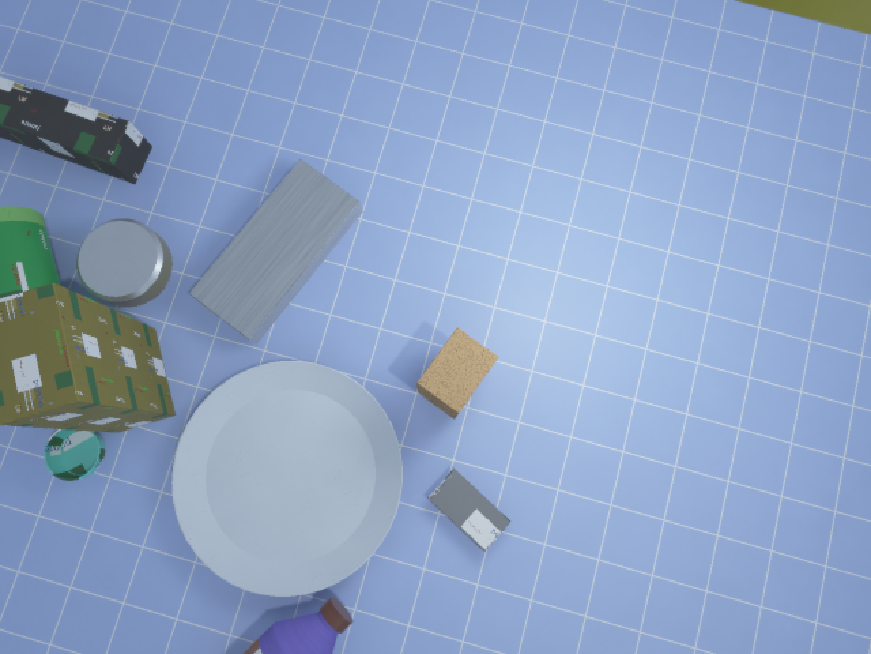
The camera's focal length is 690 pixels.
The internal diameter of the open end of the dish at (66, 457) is 50 millimetres.
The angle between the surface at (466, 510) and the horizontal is 0 degrees.
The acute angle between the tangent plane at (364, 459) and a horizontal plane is 0 degrees.
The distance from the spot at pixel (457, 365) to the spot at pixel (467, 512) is 158 millimetres.
